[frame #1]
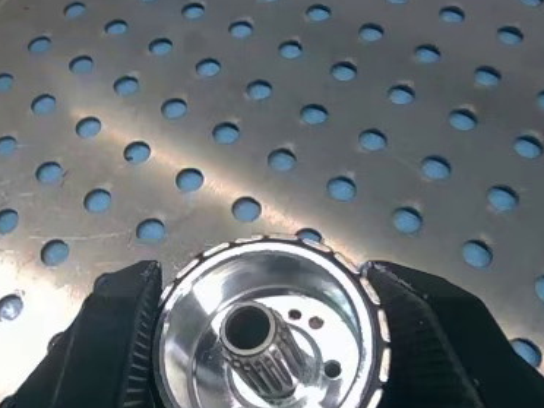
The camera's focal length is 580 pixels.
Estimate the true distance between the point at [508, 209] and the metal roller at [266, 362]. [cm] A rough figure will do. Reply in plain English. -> I get 8 cm.
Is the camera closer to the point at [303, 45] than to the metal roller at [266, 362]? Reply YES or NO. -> NO
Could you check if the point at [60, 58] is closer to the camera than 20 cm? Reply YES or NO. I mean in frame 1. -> YES
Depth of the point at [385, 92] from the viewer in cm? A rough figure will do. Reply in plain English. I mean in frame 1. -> 16 cm or so.
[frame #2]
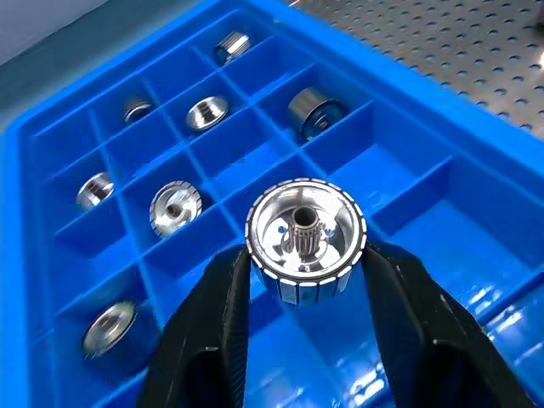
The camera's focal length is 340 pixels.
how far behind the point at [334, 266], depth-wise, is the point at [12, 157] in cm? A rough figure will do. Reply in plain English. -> 14 cm farther.
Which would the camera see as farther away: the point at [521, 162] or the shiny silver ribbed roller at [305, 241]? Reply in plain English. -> That's the point at [521, 162].
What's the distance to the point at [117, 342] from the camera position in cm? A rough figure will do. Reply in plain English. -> Around 16 cm.
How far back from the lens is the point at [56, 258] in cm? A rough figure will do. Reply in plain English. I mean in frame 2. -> That's 19 cm.
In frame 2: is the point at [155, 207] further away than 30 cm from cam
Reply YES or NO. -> NO
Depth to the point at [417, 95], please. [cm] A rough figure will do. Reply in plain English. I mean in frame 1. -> 16 cm.
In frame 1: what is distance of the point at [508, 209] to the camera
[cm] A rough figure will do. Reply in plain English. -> The point at [508, 209] sits about 14 cm away.
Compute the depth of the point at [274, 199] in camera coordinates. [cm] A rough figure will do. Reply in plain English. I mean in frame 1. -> The camera is 14 cm from the point at [274, 199].
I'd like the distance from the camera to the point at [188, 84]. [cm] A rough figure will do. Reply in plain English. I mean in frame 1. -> I'd say 16 cm.
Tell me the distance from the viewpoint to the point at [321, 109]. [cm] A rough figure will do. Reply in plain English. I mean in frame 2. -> Estimated at 20 cm.
